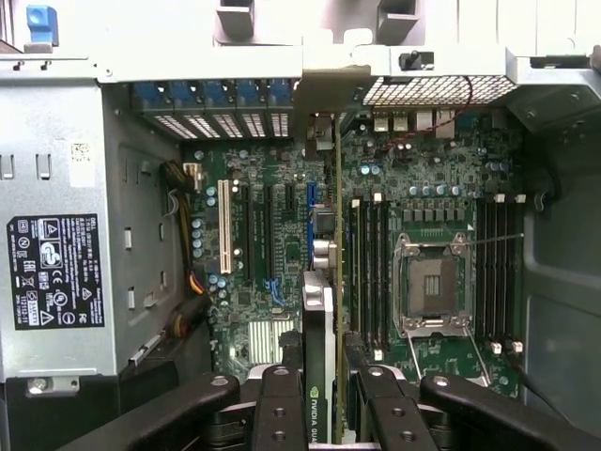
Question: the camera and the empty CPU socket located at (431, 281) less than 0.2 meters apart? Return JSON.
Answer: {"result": false}

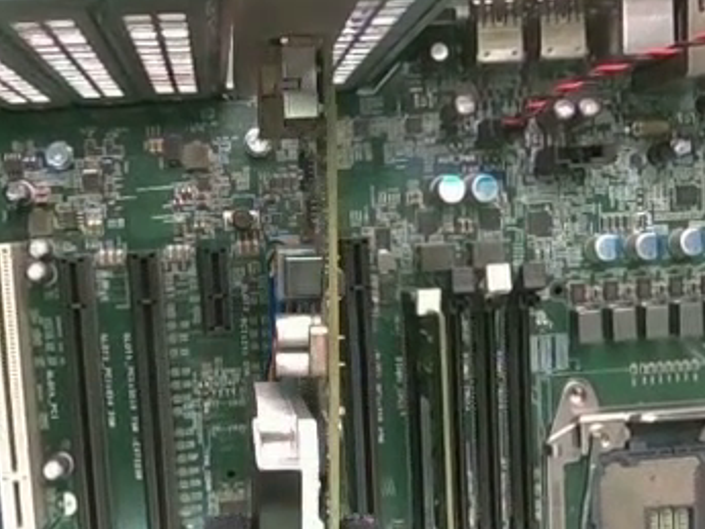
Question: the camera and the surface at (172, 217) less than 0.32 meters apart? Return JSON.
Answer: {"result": true}

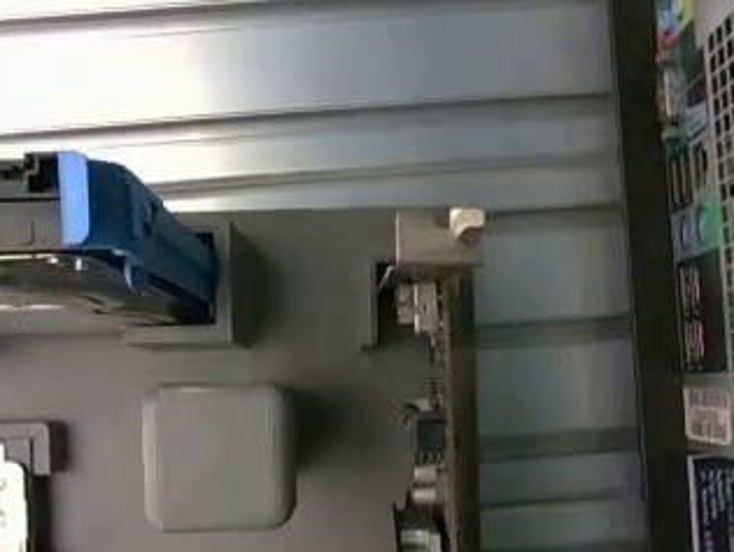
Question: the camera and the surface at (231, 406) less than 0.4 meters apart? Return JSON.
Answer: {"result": true}

